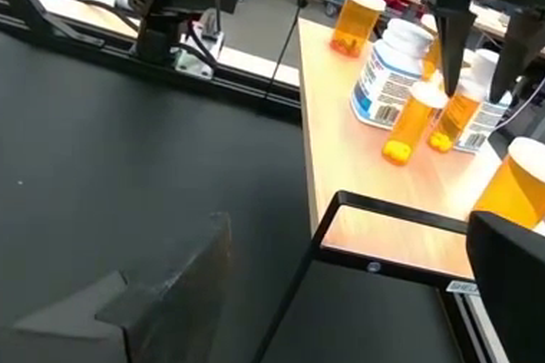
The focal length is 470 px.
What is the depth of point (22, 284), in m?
0.331
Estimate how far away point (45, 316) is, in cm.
6.0
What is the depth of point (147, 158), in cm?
49.1
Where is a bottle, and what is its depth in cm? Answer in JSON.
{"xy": [426, 99], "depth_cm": 33.0}
